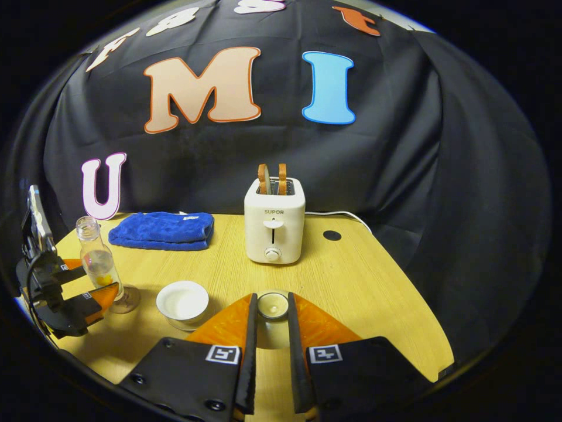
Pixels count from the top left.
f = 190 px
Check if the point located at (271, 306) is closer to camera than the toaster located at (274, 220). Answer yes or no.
yes
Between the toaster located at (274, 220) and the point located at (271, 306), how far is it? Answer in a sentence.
The segment joining the point located at (271, 306) and the toaster located at (274, 220) has a length of 228 mm.
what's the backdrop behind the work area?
Black cloth with colorful letters
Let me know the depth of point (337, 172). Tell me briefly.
The distance between the lens and point (337, 172) is 548 mm.
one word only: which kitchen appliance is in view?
Toaster
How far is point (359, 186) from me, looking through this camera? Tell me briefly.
Point (359, 186) is at a depth of 563 mm.
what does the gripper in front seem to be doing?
It seems to be gripping or about to grip a small round container between its two orange-and-black fingers.
